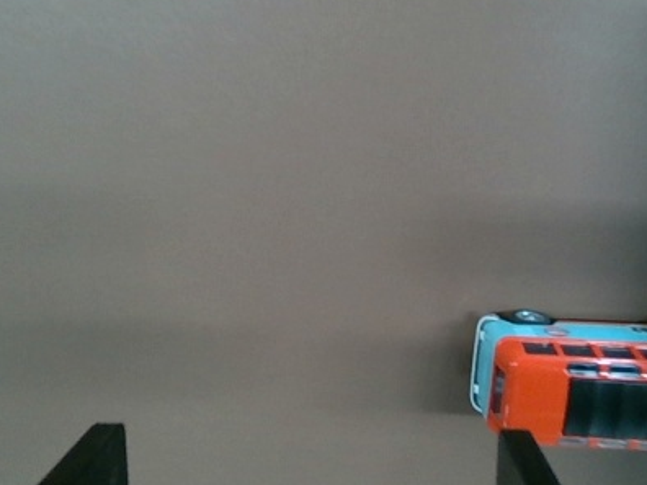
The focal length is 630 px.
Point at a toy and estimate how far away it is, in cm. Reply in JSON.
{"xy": [580, 382], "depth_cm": 27.0}
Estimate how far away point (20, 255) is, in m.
0.312
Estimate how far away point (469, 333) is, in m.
0.322
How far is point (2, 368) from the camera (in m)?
0.324
